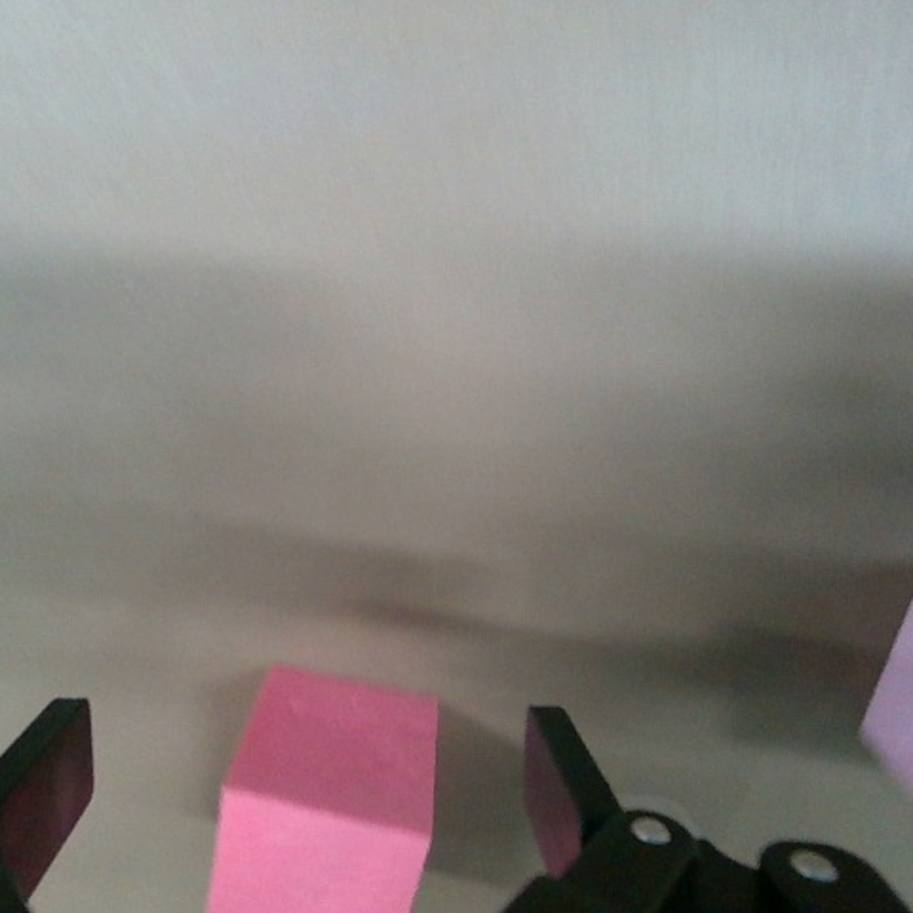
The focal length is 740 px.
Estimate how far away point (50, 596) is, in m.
0.258
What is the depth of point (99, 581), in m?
0.253
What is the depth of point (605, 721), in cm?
24.3
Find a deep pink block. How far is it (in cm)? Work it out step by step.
Position in the image: (322, 801)
Edge pixels: (222, 786), (434, 811)
Apparent size = sqrt((434 - 222)**2 + (811 - 786)**2) = 213 px
Real size ~ 6.0 cm
Distance = focal length * real size / apparent size = 740 * 6.0 / 213 = 20.8 cm
